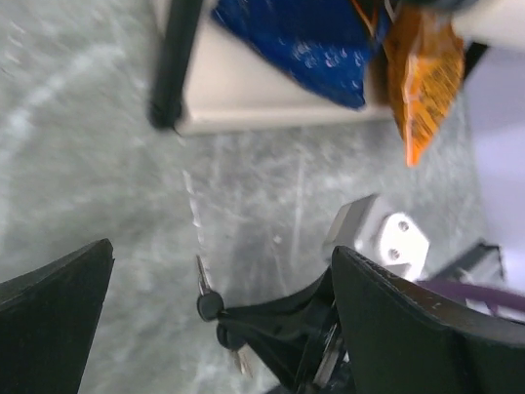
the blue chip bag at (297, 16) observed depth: 310 mm
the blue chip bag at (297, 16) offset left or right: 53 mm to the right
